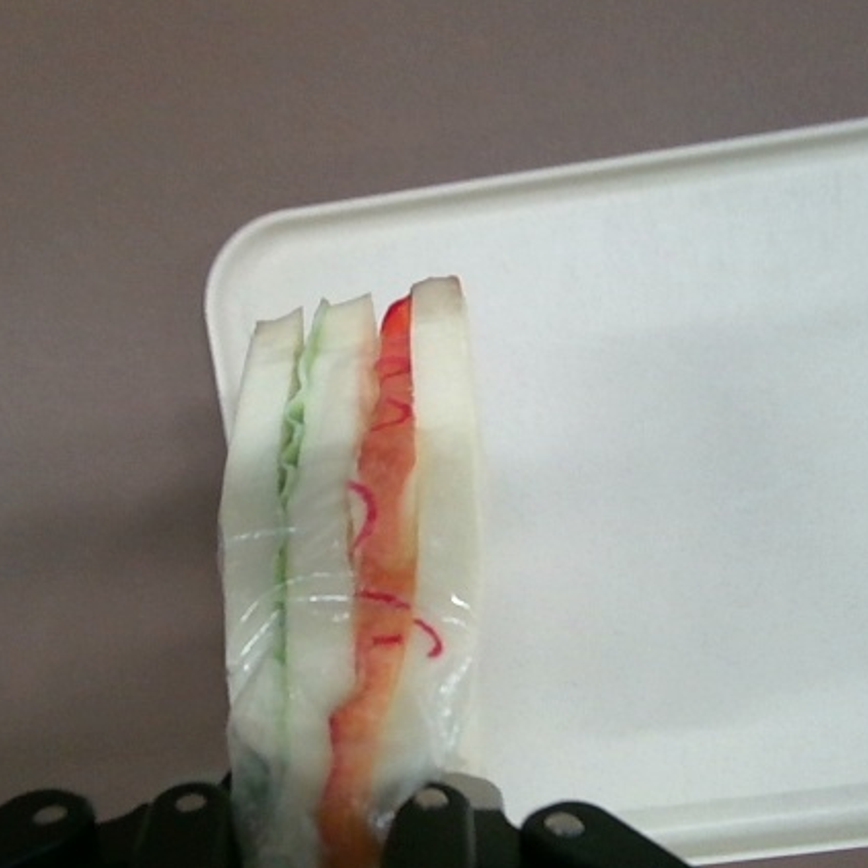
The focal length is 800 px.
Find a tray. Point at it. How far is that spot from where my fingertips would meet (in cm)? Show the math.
Where the fingertips would meet: pixel (350, 735), depth ~ 16.3 cm
Tray: pixel (770, 356), depth ~ 29.1 cm
Forward = object depth - fingertip depth = 29.1 - 16.3 = 12.8 cm
Right of the fingertips ~ 14.5 cm
Down from the fingertips ~ -9.8 cm
Total distance = sqrt(forward**2 + right**2 + down**2) = sqrt(12.8**2 + 14.5**2 + (-9.8)**2) = 21.7 cm
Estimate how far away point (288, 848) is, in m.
0.120
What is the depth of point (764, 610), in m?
0.302
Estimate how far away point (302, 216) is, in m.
0.286
